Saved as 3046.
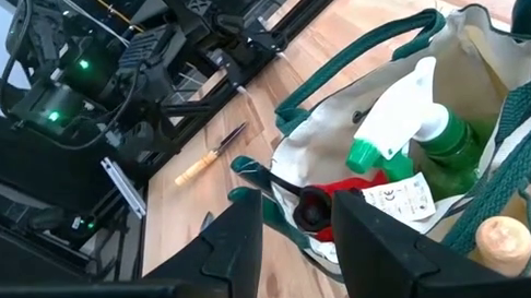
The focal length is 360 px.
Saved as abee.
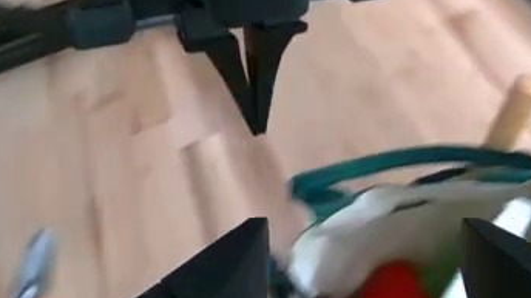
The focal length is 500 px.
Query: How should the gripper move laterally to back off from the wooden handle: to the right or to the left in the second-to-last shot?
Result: Left
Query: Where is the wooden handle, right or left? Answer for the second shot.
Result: Right
